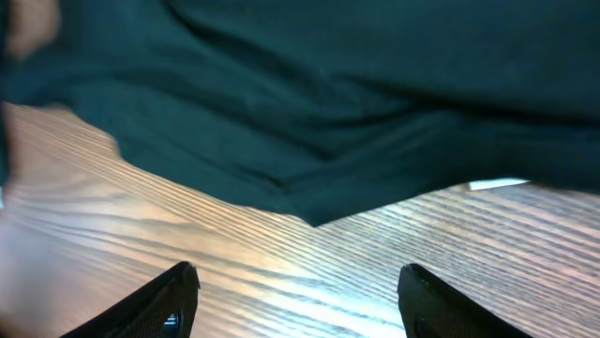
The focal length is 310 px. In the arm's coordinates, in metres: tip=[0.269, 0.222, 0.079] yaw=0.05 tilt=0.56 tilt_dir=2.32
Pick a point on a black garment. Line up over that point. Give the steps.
Black garment: pixel (317, 108)
Spot straight below the gripper: (355, 226)
Offset right in the image ≈ -0.018 m
Offset up in the image ≈ 0.066 m
Image right, in the arm's axes = (cos(yaw), sin(yaw)) = (cos(0.05), sin(0.05)) = (0.999, 0.050)
Image up, in the arm's axes = (-sin(yaw), cos(yaw)) = (-0.050, 0.999)
Move = offset right · image right + offset up · image up = -0.018 · (0.999, 0.050) + 0.066 · (-0.050, 0.999) = (-0.021, 0.065) m
Target = tip + move = (0.269, 0.222) + (-0.021, 0.065) = (0.248, 0.287) m
Distance to move = √((-0.021)² + 0.065²) = 0.068 m
Already lined up (within 0.02 m)? 0.068 ≥ 0.02, so no
